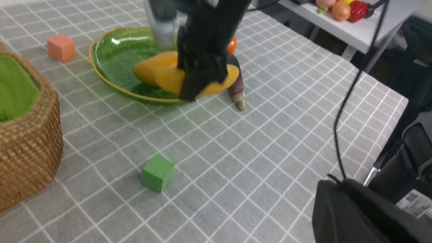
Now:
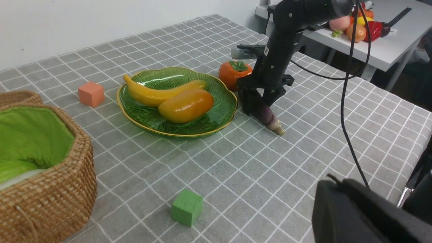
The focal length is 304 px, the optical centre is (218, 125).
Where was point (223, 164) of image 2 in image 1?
[197, 132]
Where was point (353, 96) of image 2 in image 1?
[332, 74]
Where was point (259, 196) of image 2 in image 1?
[232, 166]
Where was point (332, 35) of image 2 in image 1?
[317, 11]
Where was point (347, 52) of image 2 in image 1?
[330, 31]
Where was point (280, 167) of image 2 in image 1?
[255, 139]
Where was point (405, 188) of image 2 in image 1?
[373, 168]
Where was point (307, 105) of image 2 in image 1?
[286, 80]
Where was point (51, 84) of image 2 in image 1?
[17, 33]
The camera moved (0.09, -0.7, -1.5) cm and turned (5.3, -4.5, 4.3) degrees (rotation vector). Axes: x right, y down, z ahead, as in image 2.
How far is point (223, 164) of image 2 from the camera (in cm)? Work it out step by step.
Match in image 1: (197, 132)
Lens distortion: small
Corrected for the turn = (197, 132) rotated by (-5.3, 4.5, -4.3) degrees = (222, 161)
Shift in y = 161 − 164 = -3 px, too small to triangulate
Depth ≈ 60.1 cm
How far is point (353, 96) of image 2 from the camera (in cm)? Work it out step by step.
Match in image 1: (332, 74)
Lens distortion: small
Corrected for the turn = (332, 74) rotated by (-5.3, 4.5, -4.3) degrees = (355, 92)
Shift in y = 92 − 96 = -4 px, too small to triangulate
Depth ≈ 92.1 cm
